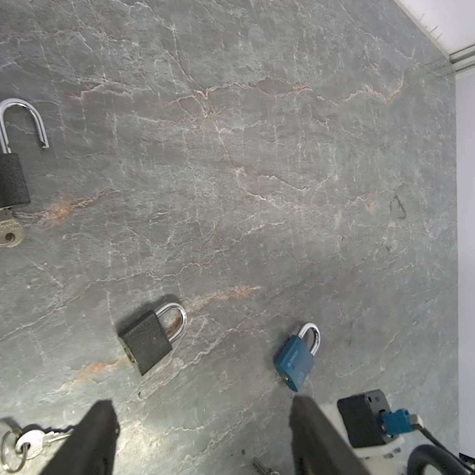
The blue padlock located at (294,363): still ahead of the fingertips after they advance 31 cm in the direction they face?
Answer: no
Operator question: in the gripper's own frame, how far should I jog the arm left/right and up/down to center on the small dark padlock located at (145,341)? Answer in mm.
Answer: 34 mm to the left, 72 mm down
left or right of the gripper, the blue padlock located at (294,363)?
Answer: right
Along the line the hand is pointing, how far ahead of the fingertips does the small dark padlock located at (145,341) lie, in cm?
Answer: 10.7 cm
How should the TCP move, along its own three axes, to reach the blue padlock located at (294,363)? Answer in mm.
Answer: 95 mm to the right, 148 mm down, 158 mm forward
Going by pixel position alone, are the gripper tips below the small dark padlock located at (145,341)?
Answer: yes
